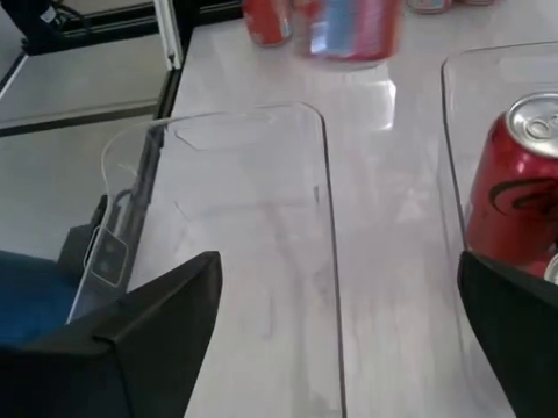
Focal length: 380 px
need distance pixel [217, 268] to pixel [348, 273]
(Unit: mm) 222
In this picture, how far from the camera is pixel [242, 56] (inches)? 20.9
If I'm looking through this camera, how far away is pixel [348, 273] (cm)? 31.2
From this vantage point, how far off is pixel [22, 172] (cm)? 188.1
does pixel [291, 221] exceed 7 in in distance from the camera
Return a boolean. true
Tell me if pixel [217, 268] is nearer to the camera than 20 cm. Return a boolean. true
